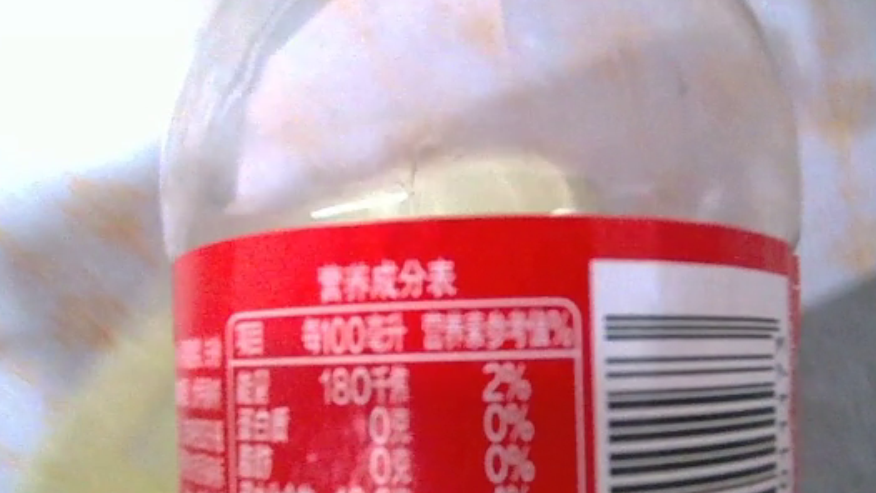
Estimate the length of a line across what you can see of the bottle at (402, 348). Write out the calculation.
True size ≈ 5.6 cm
Edge pixels: (177, 348), (793, 348)
Size in pixels = 793 − 177 = 616 px
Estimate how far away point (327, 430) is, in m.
0.05
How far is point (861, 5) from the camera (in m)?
0.45
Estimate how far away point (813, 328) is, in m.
0.55
